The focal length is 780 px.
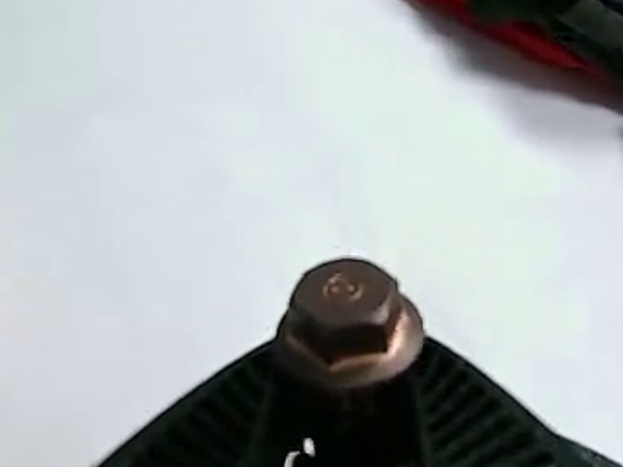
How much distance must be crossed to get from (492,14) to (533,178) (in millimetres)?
92

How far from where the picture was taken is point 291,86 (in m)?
0.340

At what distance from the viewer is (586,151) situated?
36.3 cm

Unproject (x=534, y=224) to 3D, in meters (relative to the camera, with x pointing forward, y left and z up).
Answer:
(0.331, -0.097, 0.004)

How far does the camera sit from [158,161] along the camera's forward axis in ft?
0.990

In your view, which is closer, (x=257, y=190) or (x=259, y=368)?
(x=259, y=368)

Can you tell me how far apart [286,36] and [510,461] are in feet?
0.955

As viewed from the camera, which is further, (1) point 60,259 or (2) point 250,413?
(1) point 60,259

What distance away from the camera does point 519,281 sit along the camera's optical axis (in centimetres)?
31.2

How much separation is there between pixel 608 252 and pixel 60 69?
9.51 inches

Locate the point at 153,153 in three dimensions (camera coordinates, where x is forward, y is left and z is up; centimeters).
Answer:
(30.4, 6.1, 3.1)

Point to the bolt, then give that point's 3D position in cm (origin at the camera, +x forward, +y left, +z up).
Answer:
(346, 310), at (11.1, -0.5, -1.1)

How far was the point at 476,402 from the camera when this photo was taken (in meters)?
0.104

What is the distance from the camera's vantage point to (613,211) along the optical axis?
1.138 feet

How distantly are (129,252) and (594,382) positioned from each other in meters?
0.181

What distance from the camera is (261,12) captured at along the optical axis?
14.19 inches

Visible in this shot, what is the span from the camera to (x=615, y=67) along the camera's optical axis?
387 mm

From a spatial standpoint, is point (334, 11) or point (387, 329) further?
point (334, 11)
